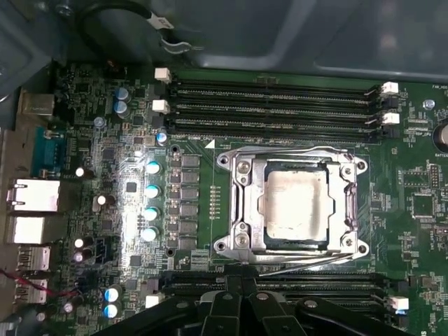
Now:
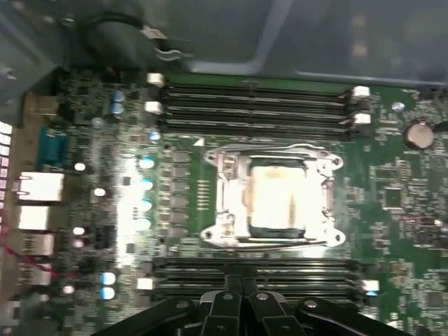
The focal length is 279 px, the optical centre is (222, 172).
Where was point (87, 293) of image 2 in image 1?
[89, 310]
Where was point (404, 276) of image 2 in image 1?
[435, 291]
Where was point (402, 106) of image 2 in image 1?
[433, 103]
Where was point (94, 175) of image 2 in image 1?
[95, 180]
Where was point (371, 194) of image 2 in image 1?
[398, 201]
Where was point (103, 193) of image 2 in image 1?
[105, 201]
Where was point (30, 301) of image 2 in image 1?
[26, 321]
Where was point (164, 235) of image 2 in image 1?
[172, 246]
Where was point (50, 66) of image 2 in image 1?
[44, 59]
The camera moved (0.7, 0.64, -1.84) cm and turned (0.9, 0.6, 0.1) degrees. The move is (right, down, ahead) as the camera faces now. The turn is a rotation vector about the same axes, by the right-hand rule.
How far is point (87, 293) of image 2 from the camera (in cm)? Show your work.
Match in image 1: (89, 310)
Lens distortion: small
Corrected for the turn = (89, 310) rotated by (-0.9, -0.6, -0.1) degrees = (85, 316)
Disparity in y = 316 - 293 = 23 px
Pixels from centre = 316 - 172 = 144 px
Depth = (focal length × move down - pixels from centre × move ahead) / disparity = (279 × 0.64 - 144 × (-1.84)) / 23 = (178.56 - (-264.96)) / 23 = 443.52 / 23 = 19.3 cm
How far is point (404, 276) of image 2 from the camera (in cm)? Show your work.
Match in image 1: (435, 291)
Lens distortion: small
Corrected for the turn = (435, 291) rotated by (-0.9, -0.6, -0.1) degrees = (432, 295)
Disparity in x = 432 - 404 = 28 px
Pixels from centre = 432 - 222 = 210 px
Depth = (focal length × move right - pixels from centre × move ahead) / disparity = (279 × 0.7 - 210 × (-1.84)) / 28 = (195.3 - (-386.4)) / 28 = 581.7 / 28 = 20.8 cm
